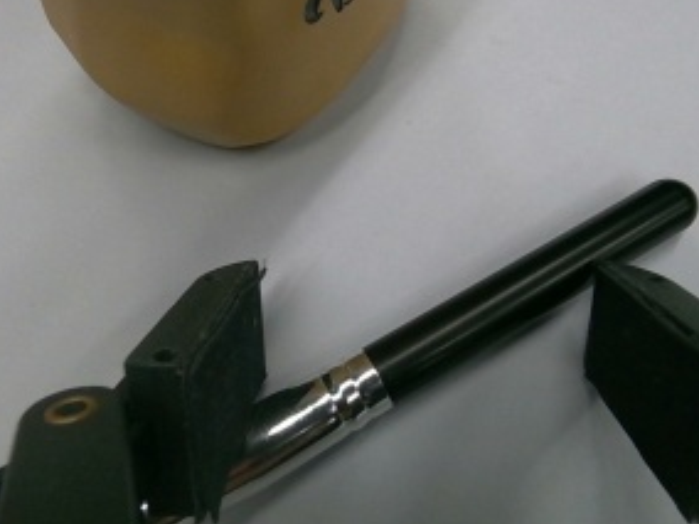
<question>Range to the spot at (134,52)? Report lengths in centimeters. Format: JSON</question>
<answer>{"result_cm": 9.6}</answer>
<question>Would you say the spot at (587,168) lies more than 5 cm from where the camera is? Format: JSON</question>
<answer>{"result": true}</answer>
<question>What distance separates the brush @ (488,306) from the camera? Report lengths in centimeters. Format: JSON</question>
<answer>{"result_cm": 9.7}</answer>
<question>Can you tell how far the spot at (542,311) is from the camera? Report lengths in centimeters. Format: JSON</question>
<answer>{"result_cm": 9.9}</answer>
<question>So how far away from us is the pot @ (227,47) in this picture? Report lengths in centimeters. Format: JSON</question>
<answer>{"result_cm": 9.2}</answer>
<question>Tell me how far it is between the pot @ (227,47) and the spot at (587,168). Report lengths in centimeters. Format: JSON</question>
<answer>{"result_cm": 7.9}</answer>
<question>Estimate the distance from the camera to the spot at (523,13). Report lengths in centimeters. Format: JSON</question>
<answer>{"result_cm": 13.3}</answer>
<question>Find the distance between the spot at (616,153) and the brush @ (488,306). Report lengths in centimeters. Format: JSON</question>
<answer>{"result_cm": 5.2}</answer>
